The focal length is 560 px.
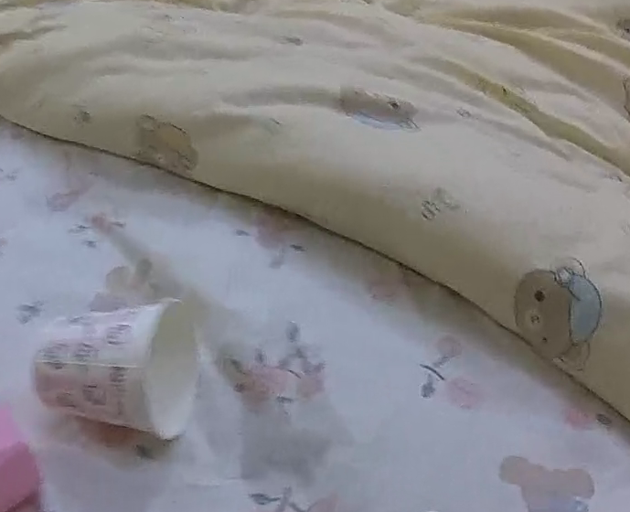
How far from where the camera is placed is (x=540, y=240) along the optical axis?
0.29 m

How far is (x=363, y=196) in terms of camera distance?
0.33 metres

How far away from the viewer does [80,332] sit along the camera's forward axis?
262mm

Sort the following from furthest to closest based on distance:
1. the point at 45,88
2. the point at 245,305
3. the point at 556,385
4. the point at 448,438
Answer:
the point at 45,88
the point at 245,305
the point at 556,385
the point at 448,438

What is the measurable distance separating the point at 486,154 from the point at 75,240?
0.967 ft

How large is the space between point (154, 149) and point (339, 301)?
0.19 metres

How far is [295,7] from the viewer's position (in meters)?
0.53

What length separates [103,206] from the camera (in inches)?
16.43

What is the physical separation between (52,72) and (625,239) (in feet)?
1.53

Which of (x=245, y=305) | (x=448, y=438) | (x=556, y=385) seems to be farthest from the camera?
(x=245, y=305)

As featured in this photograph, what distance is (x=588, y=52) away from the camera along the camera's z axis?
1.431 feet

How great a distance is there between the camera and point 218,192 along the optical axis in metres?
0.41

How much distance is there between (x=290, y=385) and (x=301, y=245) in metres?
0.10

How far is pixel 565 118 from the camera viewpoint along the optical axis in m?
0.40

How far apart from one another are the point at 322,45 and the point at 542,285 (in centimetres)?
26.9

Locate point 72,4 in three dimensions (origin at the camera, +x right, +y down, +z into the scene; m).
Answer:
(-0.254, -0.303, 0.563)

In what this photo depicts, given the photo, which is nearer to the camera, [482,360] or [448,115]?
[482,360]

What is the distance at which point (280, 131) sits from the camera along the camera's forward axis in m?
0.36

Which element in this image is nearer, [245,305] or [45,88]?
[245,305]

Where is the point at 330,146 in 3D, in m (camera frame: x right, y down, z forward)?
(0.012, -0.068, 0.349)

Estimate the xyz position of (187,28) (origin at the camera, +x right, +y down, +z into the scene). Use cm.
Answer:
(-9.7, -19.8, 45.0)

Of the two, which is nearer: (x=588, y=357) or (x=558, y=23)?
(x=588, y=357)

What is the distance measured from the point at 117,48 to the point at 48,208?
0.15m
